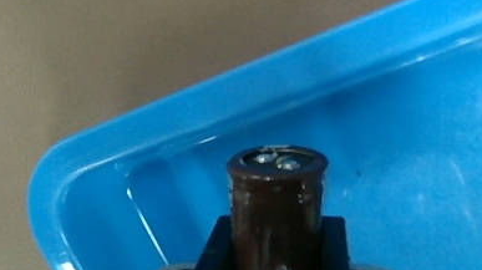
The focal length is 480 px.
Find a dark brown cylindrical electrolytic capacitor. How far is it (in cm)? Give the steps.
Position in the image: (277, 179)
Endpoints: (236, 259), (320, 259)
Size in pixels = 320 − 236 = 84 px
Actual size ≈ 2.3 cm
Depth = focal length × actual size ÷ size in pixels = 480 × 2.3 ÷ 84 = 13.1 cm
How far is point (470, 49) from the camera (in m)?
0.159
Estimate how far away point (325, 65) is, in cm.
13.7
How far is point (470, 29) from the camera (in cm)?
12.8
